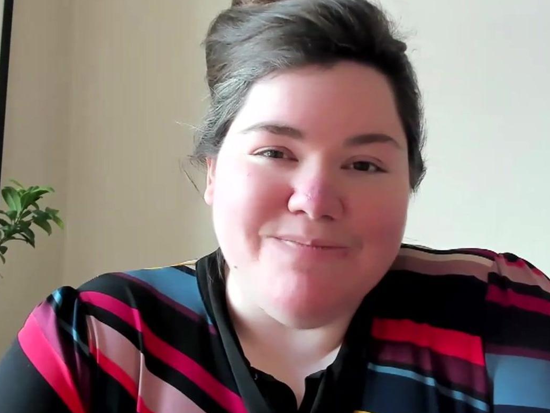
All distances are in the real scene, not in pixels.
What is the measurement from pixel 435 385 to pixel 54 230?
3.88ft

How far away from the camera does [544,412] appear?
1.97 feet

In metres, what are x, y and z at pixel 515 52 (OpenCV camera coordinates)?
(0.48, -0.31, 1.32)

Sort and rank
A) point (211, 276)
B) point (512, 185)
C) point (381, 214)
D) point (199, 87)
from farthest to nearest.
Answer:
point (199, 87) → point (512, 185) → point (211, 276) → point (381, 214)

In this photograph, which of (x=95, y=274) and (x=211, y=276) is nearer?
(x=211, y=276)

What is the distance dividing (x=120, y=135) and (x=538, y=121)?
949 mm

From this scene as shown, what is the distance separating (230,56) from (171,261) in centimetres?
87

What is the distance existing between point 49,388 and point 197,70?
1.06 meters

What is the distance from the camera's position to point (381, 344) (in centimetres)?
71

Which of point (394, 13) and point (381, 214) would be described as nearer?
point (381, 214)

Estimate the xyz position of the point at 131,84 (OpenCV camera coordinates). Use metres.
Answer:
(-0.34, -0.29, 1.65)

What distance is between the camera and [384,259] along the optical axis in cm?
67

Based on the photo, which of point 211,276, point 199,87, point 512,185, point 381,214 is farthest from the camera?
point 199,87

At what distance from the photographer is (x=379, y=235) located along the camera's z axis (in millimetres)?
656

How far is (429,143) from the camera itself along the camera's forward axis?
53.8 inches

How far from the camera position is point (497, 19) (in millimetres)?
1342

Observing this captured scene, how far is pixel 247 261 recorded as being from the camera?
662mm

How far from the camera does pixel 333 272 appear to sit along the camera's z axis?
0.64 m

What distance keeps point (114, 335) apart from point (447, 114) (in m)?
0.90

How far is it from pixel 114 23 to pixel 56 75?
19 cm

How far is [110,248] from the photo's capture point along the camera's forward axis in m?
1.62

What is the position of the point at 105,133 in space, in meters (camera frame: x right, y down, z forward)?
(-0.41, -0.17, 1.65)

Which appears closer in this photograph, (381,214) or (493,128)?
(381,214)
